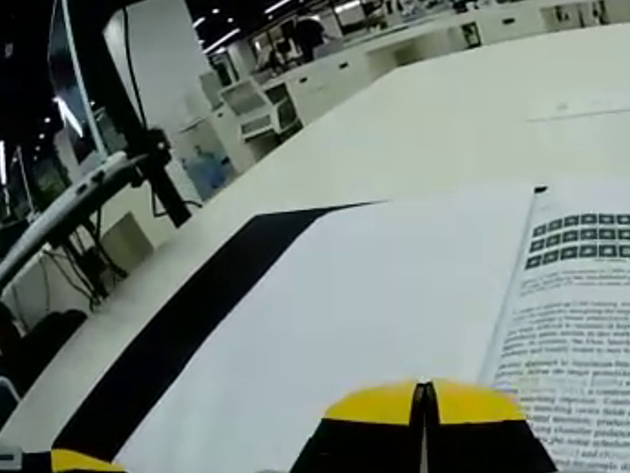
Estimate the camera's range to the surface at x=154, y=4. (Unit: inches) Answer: Roughly 153.4 inches.
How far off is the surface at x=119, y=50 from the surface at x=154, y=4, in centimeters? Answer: Around 73.4 centimeters, point to point.
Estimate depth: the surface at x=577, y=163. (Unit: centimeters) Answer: That's 21.8 centimeters.
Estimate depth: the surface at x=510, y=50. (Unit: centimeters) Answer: Approximately 65.3 centimeters.
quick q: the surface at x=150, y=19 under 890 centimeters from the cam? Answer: yes
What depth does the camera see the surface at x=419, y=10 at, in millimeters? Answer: The surface at x=419, y=10 sits about 4842 millimeters away.
